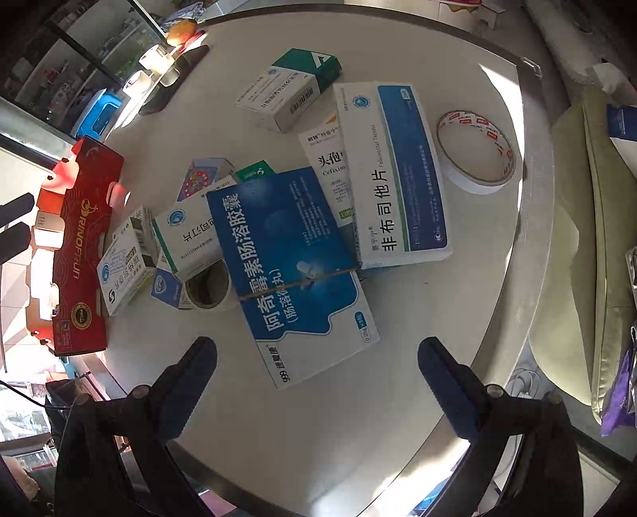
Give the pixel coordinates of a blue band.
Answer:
(417, 169)

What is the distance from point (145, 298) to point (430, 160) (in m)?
0.286

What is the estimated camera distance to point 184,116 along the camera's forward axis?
0.771ft

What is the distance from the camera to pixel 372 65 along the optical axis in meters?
0.195

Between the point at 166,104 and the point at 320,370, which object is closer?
the point at 320,370

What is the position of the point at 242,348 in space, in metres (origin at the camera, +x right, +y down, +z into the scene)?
(-0.064, 0.067, 0.187)

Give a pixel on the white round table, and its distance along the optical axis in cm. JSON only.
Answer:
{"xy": [458, 302], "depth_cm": 16.0}

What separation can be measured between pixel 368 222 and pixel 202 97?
28.6cm

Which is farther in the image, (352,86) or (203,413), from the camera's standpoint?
(203,413)

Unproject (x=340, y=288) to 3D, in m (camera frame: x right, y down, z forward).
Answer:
(0.012, 0.012, 0.143)

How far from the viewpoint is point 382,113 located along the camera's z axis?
13.2 cm

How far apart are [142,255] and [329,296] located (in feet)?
0.621

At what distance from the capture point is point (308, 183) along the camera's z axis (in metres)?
0.149

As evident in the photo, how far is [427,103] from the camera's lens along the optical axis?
180 mm

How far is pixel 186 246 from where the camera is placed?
151mm

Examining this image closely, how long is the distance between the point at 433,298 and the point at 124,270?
0.286 m

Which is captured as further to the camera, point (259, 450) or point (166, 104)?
point (166, 104)

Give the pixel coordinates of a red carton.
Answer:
(85,246)

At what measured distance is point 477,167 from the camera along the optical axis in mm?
166

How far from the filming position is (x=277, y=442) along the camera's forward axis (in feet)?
0.568

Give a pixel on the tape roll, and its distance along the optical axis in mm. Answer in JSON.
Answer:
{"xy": [475, 152], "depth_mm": 167}
